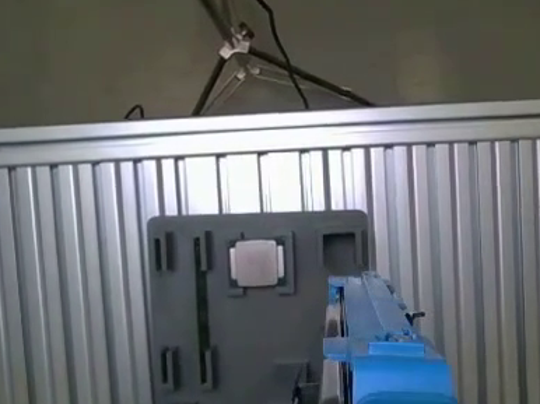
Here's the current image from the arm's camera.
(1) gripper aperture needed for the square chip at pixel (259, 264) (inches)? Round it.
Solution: 2
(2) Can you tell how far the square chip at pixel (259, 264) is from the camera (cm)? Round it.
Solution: 50
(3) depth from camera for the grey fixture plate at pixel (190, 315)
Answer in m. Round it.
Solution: 0.52
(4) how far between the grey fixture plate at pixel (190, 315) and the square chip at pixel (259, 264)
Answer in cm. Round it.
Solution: 8
